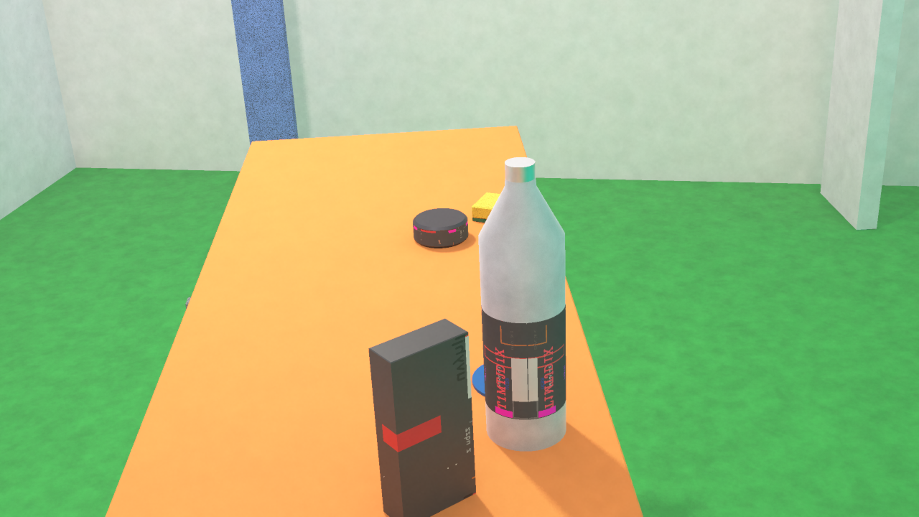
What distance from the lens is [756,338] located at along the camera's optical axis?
3244 millimetres

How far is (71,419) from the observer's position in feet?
9.87

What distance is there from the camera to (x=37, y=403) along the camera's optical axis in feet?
10.15

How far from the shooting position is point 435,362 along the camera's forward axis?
39.62 inches

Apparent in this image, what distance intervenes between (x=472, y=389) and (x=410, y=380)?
29.5 cm

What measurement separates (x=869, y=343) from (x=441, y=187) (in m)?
1.83

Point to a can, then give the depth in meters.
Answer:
(440, 227), 1.640 meters

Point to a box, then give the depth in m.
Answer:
[423, 419], 1.020 m

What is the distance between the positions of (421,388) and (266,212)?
88.9 cm

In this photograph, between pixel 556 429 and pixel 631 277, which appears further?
pixel 631 277

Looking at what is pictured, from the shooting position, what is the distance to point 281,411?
1.26 meters

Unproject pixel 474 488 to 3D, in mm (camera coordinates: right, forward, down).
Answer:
(16, 1094, 232)

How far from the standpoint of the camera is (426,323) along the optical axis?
143.6cm

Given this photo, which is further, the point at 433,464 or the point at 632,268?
the point at 632,268

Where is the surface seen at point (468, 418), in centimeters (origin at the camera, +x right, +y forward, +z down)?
(0.9, 105.6, 15.5)

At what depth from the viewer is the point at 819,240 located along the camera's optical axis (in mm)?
3859

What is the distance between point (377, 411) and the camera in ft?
3.36

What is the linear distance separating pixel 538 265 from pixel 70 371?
2.53 meters

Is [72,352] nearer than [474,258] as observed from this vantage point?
No
